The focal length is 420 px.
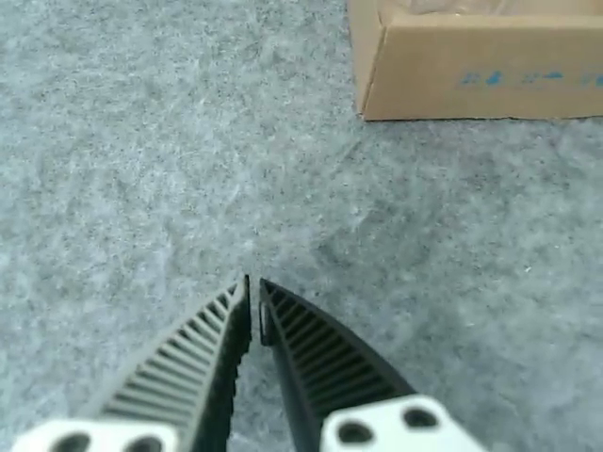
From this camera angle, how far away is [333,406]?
84 mm

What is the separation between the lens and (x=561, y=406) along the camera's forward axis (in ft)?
0.476

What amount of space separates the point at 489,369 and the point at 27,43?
273mm

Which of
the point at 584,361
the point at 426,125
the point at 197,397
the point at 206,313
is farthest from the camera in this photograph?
the point at 426,125

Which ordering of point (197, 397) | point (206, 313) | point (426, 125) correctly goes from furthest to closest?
point (426, 125), point (206, 313), point (197, 397)

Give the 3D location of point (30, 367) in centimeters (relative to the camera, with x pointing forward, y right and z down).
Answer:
(16.1, -10.2, 5.3)

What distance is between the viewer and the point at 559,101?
0.184 meters

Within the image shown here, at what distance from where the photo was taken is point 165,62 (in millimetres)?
217

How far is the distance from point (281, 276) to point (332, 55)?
11.9cm

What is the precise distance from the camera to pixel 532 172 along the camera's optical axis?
17.9 cm

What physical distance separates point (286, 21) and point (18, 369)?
20.2cm

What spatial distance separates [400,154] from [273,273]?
75mm

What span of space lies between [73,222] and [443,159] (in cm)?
16.2

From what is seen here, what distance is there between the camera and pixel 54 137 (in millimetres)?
204

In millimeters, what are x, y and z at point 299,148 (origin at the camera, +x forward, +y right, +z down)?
(188, -1, -36)

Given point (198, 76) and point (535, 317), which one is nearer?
point (535, 317)

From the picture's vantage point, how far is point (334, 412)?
3.21 inches

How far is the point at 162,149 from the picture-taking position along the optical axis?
0.197 m

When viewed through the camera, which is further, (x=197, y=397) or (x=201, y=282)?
(x=201, y=282)

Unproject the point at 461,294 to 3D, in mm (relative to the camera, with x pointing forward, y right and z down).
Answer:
(159, 60, 25)

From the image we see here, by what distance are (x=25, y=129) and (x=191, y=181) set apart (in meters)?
0.091

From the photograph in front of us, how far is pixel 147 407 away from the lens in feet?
0.270

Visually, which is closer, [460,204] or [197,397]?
[197,397]
